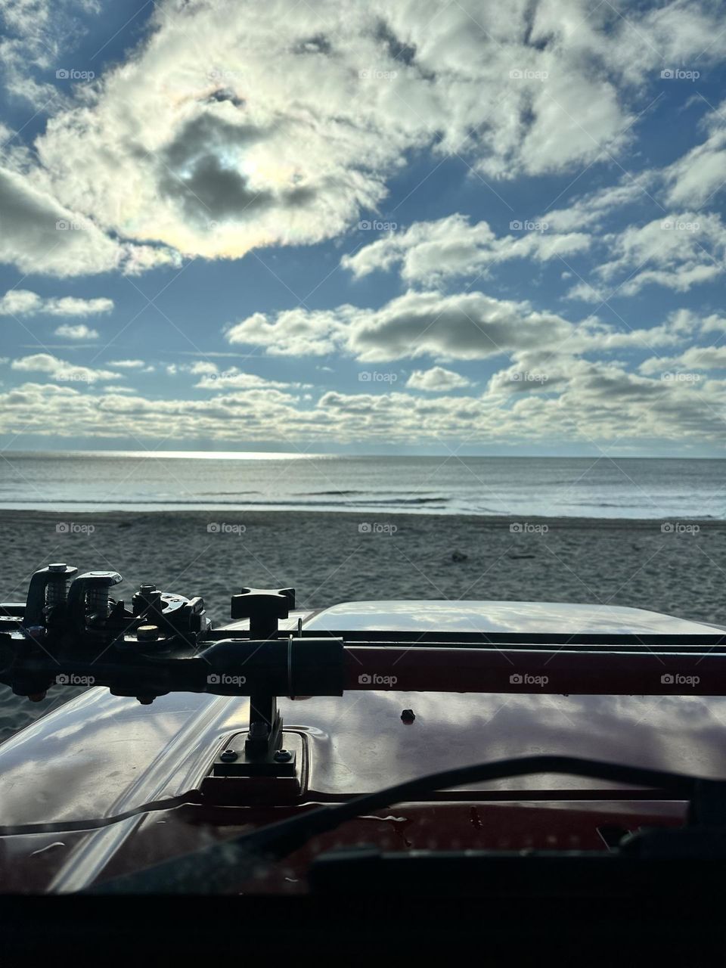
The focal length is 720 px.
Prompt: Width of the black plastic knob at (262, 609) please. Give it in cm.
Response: 6.2 cm

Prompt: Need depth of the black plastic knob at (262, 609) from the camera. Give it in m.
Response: 0.696 m

